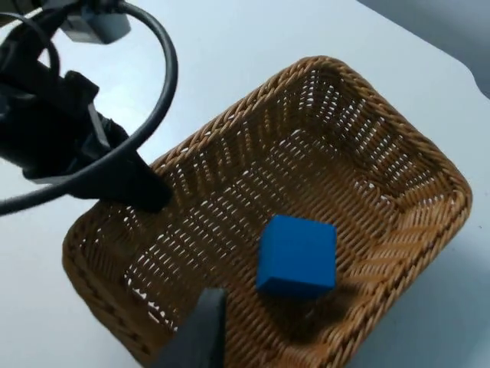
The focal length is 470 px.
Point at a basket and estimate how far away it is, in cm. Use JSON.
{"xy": [405, 184], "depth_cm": 43.8}
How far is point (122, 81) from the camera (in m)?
0.582
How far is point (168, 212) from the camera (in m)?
0.416
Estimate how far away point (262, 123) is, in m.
0.440
